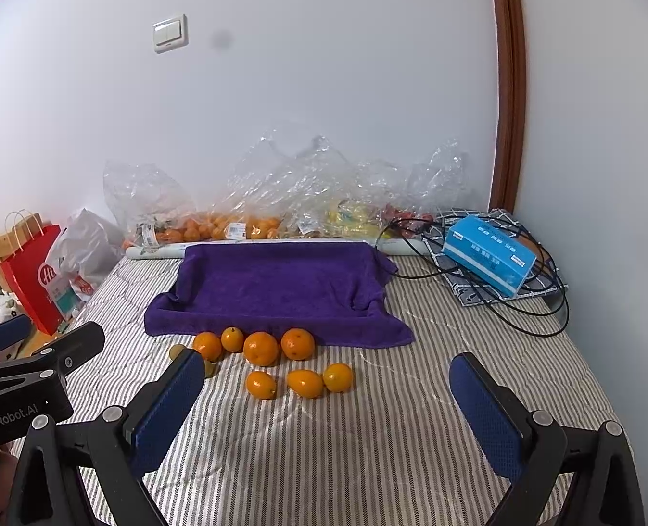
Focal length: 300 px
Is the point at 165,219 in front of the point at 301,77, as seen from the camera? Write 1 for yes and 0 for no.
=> 0
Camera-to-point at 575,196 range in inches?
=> 15.7 inches
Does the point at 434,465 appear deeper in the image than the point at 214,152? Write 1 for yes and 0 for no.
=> 0
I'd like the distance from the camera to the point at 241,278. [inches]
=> 20.5 inches
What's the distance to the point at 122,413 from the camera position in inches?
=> 2.5 inches
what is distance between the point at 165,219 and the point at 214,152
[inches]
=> 7.8 inches
